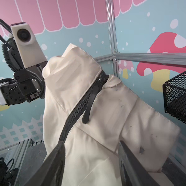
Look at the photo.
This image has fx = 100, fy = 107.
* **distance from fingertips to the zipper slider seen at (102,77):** 8.8 cm.
